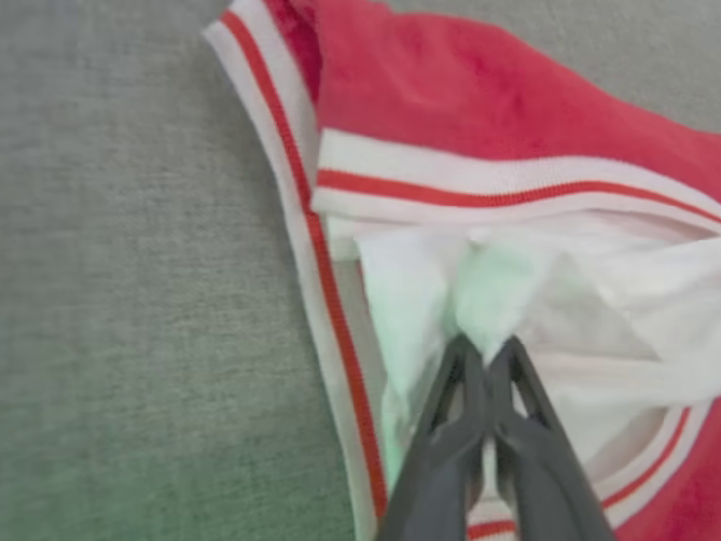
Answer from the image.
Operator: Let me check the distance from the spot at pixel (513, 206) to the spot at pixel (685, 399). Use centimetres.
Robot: 7.9
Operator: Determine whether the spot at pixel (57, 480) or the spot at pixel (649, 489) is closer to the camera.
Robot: spot at pixel (57, 480)
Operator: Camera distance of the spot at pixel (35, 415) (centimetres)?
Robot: 12.0
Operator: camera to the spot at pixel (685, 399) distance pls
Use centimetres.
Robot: 14.2
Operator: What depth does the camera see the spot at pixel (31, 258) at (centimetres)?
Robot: 13.0
